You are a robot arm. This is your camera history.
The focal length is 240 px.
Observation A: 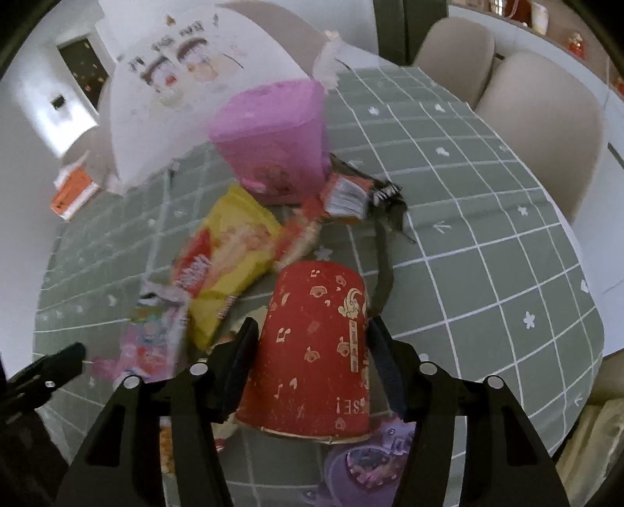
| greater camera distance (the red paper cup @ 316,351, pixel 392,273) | Pixel 392,273. |
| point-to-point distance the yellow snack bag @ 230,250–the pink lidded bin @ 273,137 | 92 millimeters. |
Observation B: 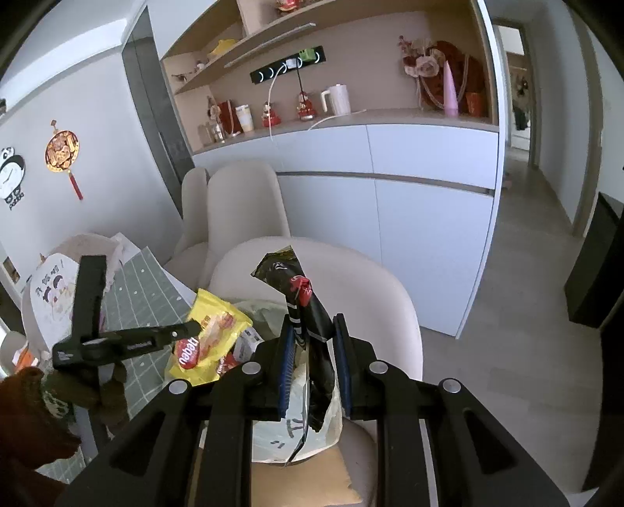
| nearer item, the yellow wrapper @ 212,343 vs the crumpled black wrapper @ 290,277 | The crumpled black wrapper. |
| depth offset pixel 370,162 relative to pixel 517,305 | -244 millimeters. |
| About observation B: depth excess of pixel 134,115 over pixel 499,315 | 467 millimeters. |
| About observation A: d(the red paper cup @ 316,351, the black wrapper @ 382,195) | 125 millimeters. |
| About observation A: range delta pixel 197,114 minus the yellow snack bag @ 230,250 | 107 millimeters. |
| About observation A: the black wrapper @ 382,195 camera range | 169 millimeters. |
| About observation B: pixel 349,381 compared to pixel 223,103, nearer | Pixel 349,381. |
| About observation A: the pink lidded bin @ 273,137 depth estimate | 138 millimeters. |
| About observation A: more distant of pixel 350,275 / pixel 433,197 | Pixel 433,197. |
